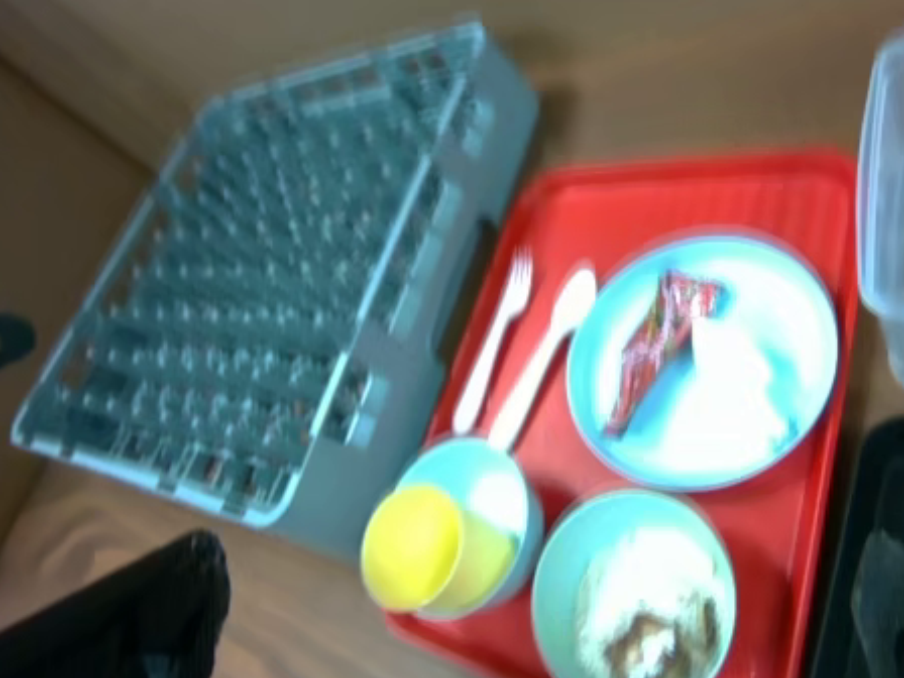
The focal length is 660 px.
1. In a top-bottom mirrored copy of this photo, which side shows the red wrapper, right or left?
right
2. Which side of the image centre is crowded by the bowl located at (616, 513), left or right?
right
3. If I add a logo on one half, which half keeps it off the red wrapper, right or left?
left
